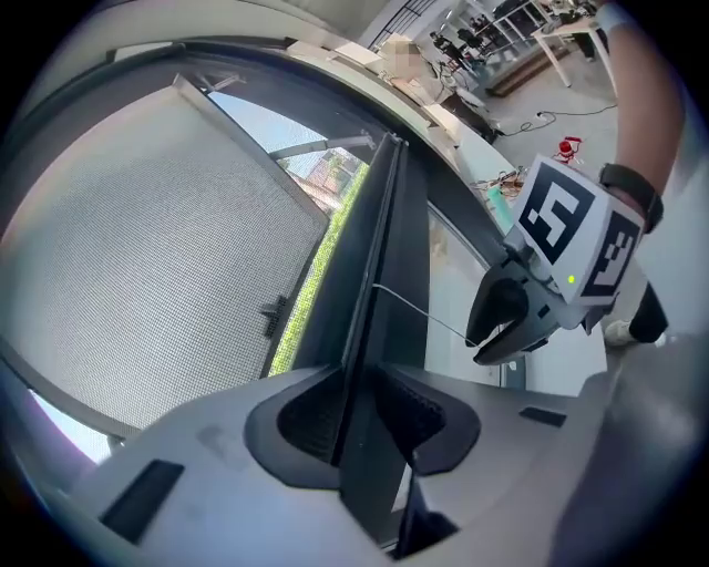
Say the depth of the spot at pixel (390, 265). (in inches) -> 5.7 in
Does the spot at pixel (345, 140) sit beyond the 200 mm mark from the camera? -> Yes
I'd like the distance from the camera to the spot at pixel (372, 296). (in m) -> 0.128 m
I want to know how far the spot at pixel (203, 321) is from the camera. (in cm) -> 28.6 cm
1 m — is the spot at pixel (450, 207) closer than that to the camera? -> Yes
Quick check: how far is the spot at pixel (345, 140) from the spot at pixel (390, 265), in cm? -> 42.3 cm
